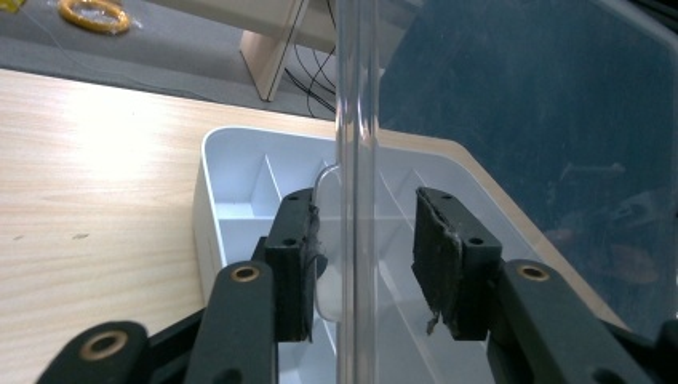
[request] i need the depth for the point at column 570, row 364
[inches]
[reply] It's about 1.8 in away.
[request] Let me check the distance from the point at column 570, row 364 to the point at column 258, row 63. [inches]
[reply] 73.3 in
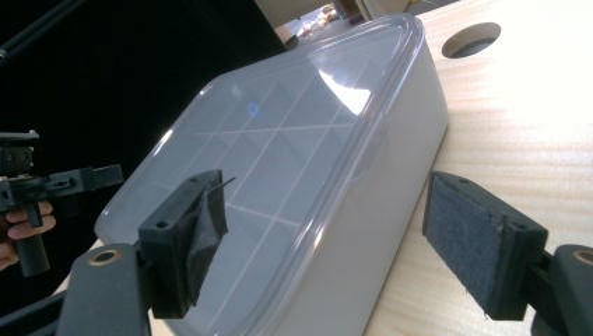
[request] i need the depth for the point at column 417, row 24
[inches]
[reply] It's about 7.8 in away.
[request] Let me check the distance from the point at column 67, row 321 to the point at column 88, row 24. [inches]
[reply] 54.2 in
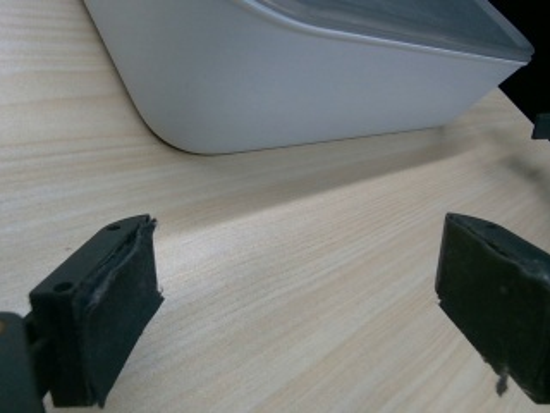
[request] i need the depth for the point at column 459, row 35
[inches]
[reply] It's about 8.1 in away.
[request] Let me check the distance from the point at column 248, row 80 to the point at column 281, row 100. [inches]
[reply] 1.0 in
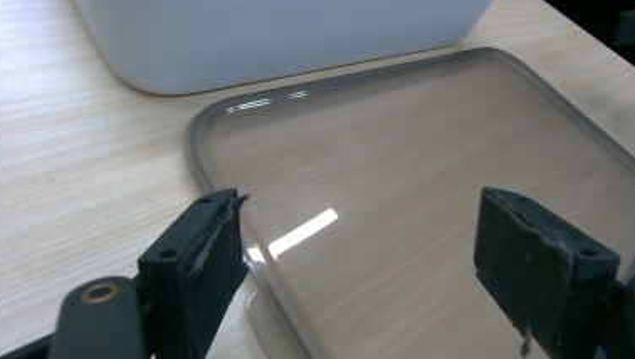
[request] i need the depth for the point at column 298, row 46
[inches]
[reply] It's about 8.3 in away.
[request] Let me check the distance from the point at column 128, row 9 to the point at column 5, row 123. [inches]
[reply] 2.9 in
